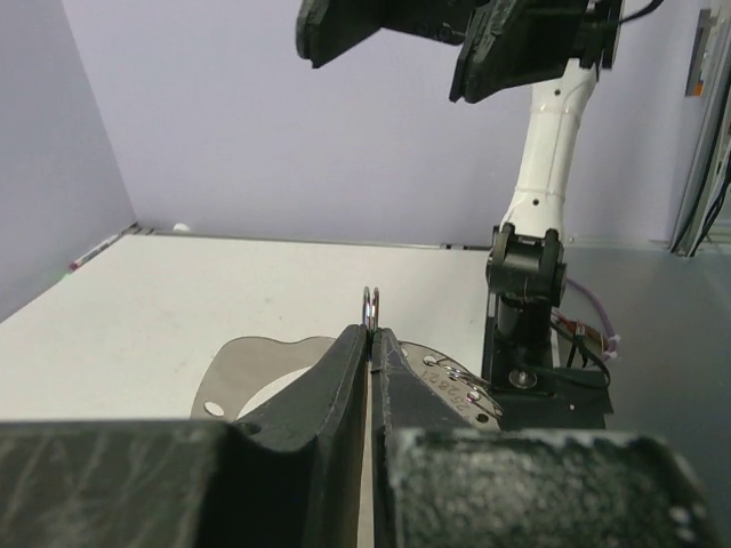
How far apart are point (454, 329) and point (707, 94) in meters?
0.481

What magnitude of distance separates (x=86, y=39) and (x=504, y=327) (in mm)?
866

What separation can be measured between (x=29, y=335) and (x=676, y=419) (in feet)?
2.738

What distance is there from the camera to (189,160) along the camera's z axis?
3.150ft

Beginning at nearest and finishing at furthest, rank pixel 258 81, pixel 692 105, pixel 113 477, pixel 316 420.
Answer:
pixel 113 477 < pixel 316 420 < pixel 692 105 < pixel 258 81

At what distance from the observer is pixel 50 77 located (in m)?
0.851

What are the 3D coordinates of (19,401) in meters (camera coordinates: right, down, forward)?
(-0.412, 0.152, 0.601)

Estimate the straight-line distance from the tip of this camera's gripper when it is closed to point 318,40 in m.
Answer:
0.095

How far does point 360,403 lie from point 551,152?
0.450 metres

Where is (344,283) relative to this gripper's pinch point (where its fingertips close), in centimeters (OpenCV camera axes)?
(-3.3, -0.4, 61.7)

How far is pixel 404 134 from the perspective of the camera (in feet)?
2.696

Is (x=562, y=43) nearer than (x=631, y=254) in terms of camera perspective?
Yes

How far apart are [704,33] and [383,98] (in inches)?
18.23

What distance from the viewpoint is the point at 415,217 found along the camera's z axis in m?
0.896

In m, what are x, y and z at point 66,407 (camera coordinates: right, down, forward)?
(-0.348, 0.155, 0.586)

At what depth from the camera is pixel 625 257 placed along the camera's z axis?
2.509 ft

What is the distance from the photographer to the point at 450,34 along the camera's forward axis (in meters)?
0.212

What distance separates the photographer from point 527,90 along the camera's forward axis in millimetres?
736

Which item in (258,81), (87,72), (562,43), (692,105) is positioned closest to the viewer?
(562,43)

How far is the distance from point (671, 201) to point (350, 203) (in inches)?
21.16

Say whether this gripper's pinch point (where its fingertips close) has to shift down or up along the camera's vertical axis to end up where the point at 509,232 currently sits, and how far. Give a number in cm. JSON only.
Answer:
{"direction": "up", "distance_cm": 6.2}

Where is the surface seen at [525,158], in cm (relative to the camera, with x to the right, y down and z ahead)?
(16.7, -12.0, 50.7)

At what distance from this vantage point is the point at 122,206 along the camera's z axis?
1.035 meters

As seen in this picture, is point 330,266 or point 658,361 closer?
point 658,361

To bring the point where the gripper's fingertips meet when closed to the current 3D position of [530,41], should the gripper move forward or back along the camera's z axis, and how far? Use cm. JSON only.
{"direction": "forward", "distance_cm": 3.5}

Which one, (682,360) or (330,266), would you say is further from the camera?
(330,266)

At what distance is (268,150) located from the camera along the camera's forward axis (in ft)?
2.963
